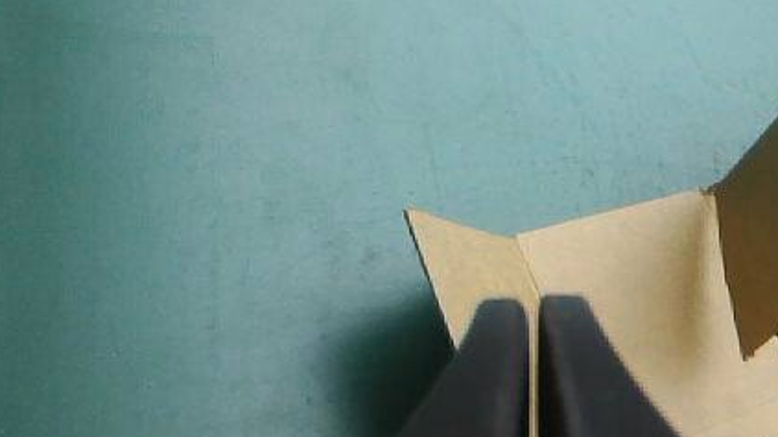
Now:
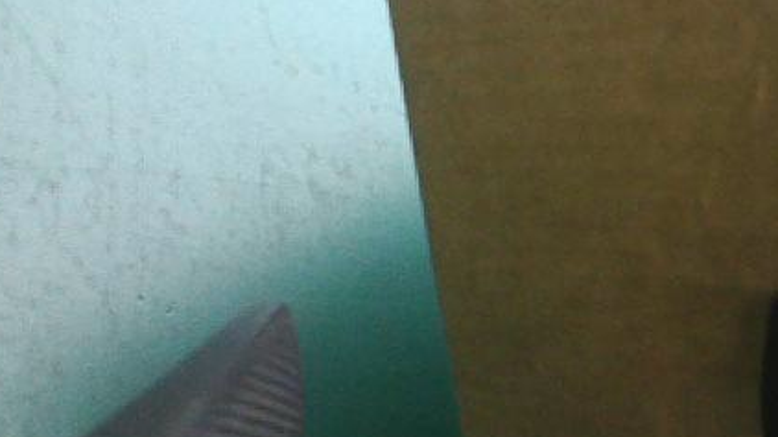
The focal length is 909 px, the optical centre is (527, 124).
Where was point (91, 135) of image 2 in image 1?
[606, 138]
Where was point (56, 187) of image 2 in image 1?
[594, 174]
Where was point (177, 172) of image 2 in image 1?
[664, 163]
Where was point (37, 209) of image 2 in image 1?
[587, 189]
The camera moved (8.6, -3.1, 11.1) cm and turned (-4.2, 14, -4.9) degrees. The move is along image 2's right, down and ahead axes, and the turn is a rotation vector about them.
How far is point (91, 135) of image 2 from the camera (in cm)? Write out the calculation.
In image 1: (606, 138)
Lens distortion: small
Corrected for the turn = (606, 138) rotated by (4.2, -14, 4.9) degrees = (384, 68)
Shift in x = 384 - 91 = 293 px
Pixels from centre = 384 - 527 = -143 px
Depth = (focal length * move right - pixels from centre * move ahead) / shift = (909 * 8.6 - (-143) * 11.1) / 293 = (7817.4 - (-1587.3)) / 293 = 9404.7 / 293 = 32.1 cm
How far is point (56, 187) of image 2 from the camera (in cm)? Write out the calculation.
In image 1: (594, 174)
Lens distortion: small
Corrected for the turn = (594, 174) rotated by (4.2, -14, 4.9) degrees = (369, 103)
Shift in x = 369 - 56 = 313 px
Pixels from centre = 369 - 527 = -158 px
Depth = (focal length * move right - pixels from centre * move ahead) / shift = (909 * 8.6 - (-158) * 11.1) / 313 = (7817.4 - (-1753.8)) / 313 = 9571.2 / 313 = 30.6 cm
